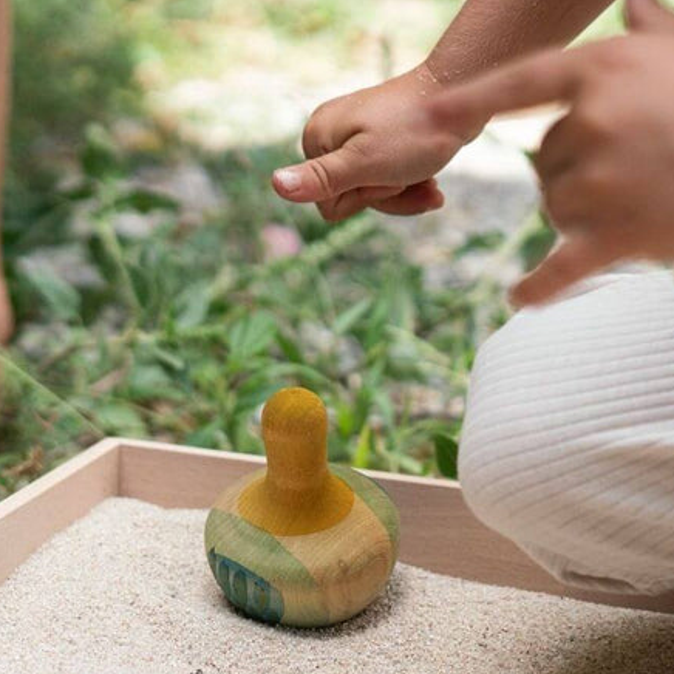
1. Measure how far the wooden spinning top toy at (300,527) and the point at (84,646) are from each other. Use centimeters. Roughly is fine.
A straight line from the wooden spinning top toy at (300,527) to the point at (84,646) would be 9 centimeters long.
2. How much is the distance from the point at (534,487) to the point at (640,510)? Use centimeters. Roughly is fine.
The actual distance between the point at (534,487) and the point at (640,510) is close to 4 centimeters.
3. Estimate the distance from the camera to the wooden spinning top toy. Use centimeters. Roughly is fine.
The estimated depth of the wooden spinning top toy from the camera is 82 centimeters.
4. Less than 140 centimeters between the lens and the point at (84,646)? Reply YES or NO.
YES.
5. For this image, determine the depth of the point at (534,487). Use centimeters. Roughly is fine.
Looking through the camera, the point at (534,487) is about 74 centimeters away.
